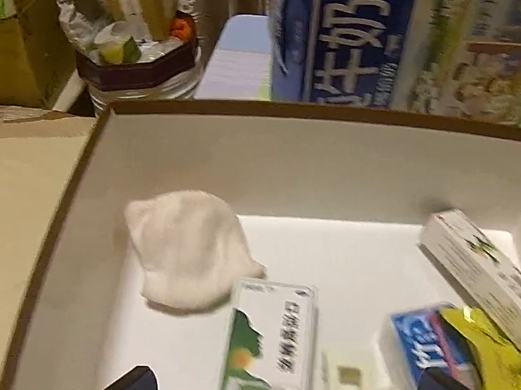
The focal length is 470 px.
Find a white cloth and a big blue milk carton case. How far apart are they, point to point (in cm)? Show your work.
White cloth: at (187, 251), depth ≈ 32.1 cm
Big blue milk carton case: at (414, 17), depth ≈ 34.7 cm
Gap in the image plane ≈ 26.3 cm
Depth gap = 34.7 - 32.1 = 2.6 cm
Straight-line distance = sqrt(gap in the image plane^2 + depth gap^2) = sqrt(26.3^2 + 2.6^2) = 26.4 cm
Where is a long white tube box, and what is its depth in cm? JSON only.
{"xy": [489, 275], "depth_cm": 32.3}
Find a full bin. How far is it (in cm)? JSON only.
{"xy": [135, 43], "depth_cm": 93.8}
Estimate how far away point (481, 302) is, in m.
0.331
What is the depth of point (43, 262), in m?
0.223
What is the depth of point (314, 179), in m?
0.355
